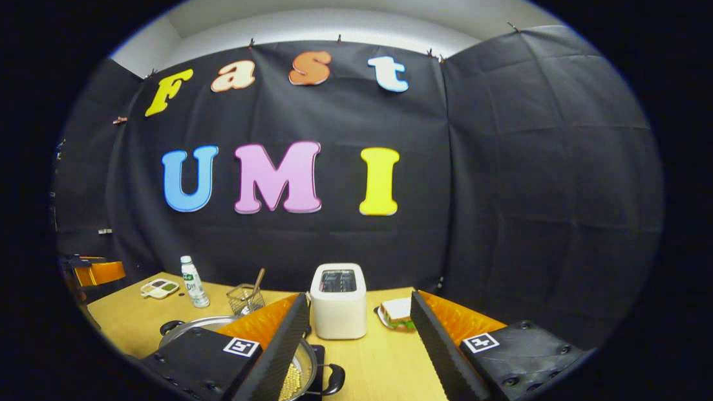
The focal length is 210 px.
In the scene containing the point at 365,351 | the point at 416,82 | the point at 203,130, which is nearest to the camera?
the point at 365,351

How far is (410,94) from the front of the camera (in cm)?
88.7

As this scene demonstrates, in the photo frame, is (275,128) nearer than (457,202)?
Yes

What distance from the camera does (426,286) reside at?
0.941 metres

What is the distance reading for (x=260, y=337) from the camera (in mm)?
77

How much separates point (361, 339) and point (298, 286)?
48.9 centimetres

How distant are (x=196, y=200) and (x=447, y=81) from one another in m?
1.482

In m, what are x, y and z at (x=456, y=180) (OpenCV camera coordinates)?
(0.472, -0.107, 0.898)

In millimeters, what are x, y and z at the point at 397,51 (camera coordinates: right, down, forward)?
(239, -1002, 910)

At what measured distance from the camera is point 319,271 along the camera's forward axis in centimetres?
54.6

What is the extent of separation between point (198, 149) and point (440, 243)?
1.243m

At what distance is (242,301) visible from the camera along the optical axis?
1.482 feet

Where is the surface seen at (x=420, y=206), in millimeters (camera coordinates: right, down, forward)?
(286, 31, 900)

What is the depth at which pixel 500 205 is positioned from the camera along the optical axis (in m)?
0.721

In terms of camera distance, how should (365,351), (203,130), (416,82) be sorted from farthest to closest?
(416,82) > (203,130) > (365,351)

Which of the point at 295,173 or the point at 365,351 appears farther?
the point at 295,173

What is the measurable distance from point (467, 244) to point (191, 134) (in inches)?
56.05

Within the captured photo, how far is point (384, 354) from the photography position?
340mm

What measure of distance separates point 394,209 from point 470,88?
83.2cm

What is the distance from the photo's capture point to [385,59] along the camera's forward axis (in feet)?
2.884

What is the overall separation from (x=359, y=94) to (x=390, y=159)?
379 millimetres

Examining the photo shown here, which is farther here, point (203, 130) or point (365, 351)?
point (203, 130)

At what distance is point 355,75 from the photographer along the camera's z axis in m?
0.841
